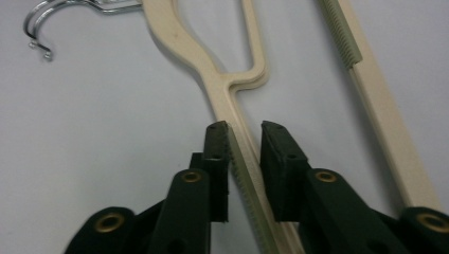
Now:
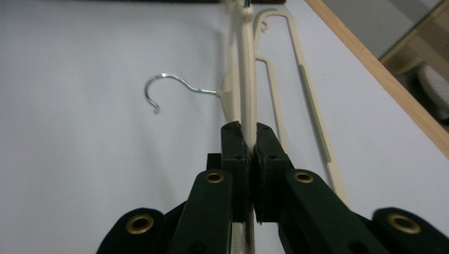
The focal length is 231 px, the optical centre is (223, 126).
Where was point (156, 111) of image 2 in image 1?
[48, 58]
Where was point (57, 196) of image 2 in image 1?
out of view
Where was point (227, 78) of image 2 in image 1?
out of view
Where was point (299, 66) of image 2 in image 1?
out of view
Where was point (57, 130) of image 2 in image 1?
out of view
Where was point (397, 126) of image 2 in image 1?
out of view
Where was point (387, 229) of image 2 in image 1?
on the gripper
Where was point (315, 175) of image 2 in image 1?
on the gripper
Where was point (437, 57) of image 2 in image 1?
out of view
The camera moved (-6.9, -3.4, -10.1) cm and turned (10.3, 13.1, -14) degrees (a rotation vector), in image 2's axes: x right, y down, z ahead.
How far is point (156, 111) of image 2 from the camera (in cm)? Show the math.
In image 1: (48, 58)
Lens distortion: small
Corrected for the turn = (48, 58) rotated by (-10.3, -13.1, 14) degrees = (-16, 38)
Parallax in x = -16 - 156 = -172 px
Pixels from centre = -16 - 223 = -239 px
Depth = (focal length * move right - pixels from centre * move ahead) / parallax = (231 * (-6.9) - (-239) * (-10.1)) / (-172) = (-1593.9 - 2413.9) / (-172) = -4007.8 / (-172) = 23.3 cm
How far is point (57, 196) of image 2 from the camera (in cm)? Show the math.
In image 1: out of view, so can't triangulate
Depth ~ 16.7 cm
